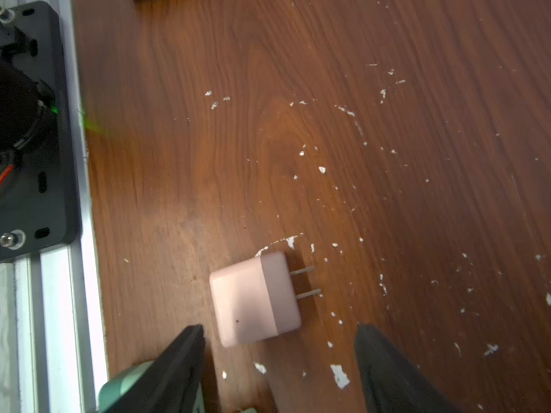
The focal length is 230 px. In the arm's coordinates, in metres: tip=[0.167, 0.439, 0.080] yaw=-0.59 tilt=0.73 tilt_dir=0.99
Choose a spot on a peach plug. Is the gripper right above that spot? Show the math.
Peach plug: at (251, 298)
Going straight down, the gripper lands at: (277, 325)
Gap right in the picture: about -0.014 m
Gap up in the picture: about 0.014 m
Picture right, in the arm's axes = (cos(yaw), sin(yaw)) = (cos(-0.59), sin(-0.59)) = (0.831, -0.556)
Picture up, in the arm's axes = (-sin(yaw), cos(yaw)) = (0.556, 0.831)
Move = gap right * picture right + gap up * picture up = -0.014 * (0.831, -0.556) + 0.014 * (0.556, 0.831) = (-0.004, 0.019) m
Target = tip + move = (0.167, 0.439) + (-0.004, 0.019) = (0.163, 0.458) m
Length of the move = sqrt((-0.004)^2 + 0.019^2) = 0.019 m
Lined up (within 0.02 m)? 0.019 < 0.02, so yes
